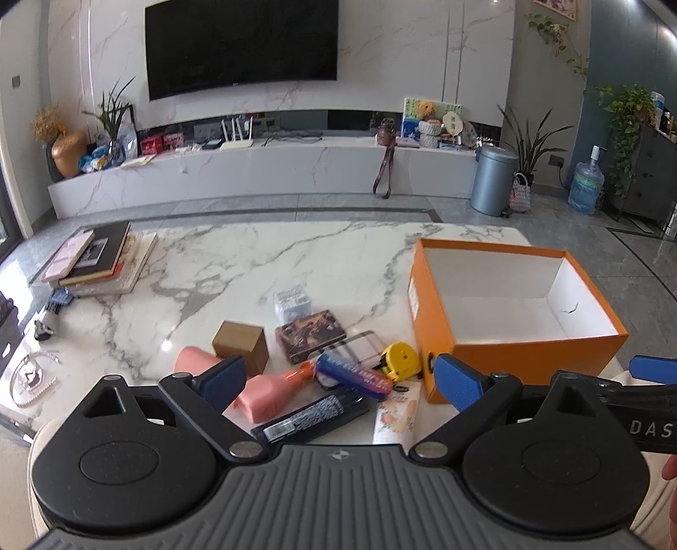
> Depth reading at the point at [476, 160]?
Maybe 1.81 metres.
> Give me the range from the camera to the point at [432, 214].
Estimated at 1.77 metres.
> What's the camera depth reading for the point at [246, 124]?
Looks like 1.80 metres.
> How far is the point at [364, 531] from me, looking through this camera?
About 0.04 metres.
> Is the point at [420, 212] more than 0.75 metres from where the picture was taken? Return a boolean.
true
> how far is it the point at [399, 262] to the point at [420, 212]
Roughly 1.26 metres in a straight line.
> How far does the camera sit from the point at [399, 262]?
It's roughly 0.63 metres from the lens.
